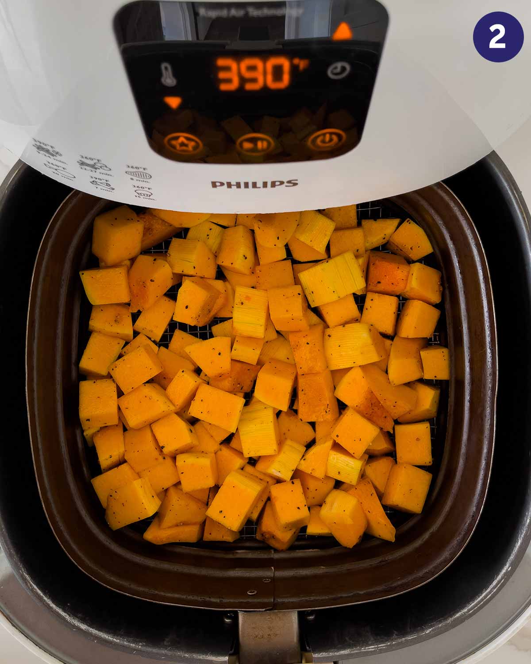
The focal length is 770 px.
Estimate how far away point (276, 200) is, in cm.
26.2
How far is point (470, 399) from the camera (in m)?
0.371
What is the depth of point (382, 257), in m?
0.391
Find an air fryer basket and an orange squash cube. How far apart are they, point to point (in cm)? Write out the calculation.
Air fryer basket: pixel (259, 563), depth ≈ 37.5 cm
Orange squash cube: pixel (344, 517), depth ≈ 37.1 cm
Difference in the image plane ≈ 4.7 cm
Depth difference = 37.5 − 37.1 = 0.4 cm
Total distance = √(difference in the image plane² + depth difference²) = √(4.7² + 0.4²) = 4.7 cm
